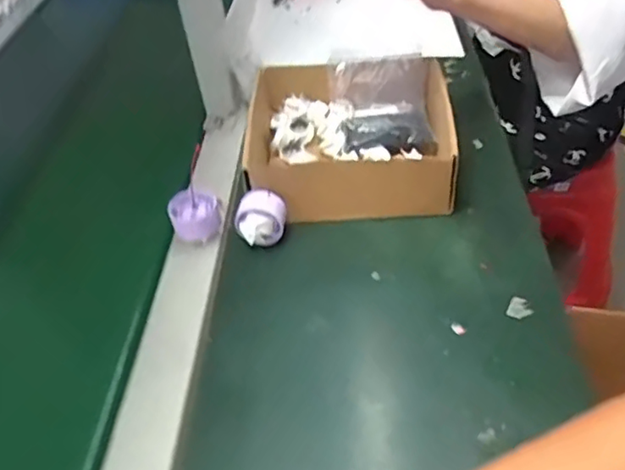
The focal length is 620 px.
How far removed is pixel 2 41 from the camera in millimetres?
1002

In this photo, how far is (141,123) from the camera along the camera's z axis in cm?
86.4

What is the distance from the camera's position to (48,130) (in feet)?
2.836

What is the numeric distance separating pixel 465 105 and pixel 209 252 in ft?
1.130

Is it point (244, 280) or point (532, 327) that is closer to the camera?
point (532, 327)

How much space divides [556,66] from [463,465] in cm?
45.6

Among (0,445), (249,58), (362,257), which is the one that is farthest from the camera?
(0,445)

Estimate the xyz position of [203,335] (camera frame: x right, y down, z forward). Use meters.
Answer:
(-0.093, 0.086, 0.527)

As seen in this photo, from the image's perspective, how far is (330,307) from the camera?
549 millimetres

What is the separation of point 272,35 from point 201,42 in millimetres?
232

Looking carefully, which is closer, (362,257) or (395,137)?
(362,257)

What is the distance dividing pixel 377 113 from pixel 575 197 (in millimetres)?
547

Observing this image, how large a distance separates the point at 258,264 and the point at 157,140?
0.372 metres

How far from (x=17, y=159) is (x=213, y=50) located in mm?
359

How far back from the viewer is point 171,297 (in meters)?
0.559

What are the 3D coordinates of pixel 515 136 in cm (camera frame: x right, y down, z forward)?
(32.8, -16.0, 99.6)

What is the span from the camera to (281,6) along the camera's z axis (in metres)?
0.983

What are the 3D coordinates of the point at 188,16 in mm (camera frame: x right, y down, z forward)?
(-137, -242, 682)

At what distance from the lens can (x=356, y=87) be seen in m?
0.710

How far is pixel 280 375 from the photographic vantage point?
0.512 metres

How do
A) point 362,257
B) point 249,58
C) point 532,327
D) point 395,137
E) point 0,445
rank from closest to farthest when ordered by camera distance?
point 532,327, point 362,257, point 395,137, point 249,58, point 0,445

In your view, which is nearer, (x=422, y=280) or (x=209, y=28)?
(x=422, y=280)

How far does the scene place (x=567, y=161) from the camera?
100.5 centimetres
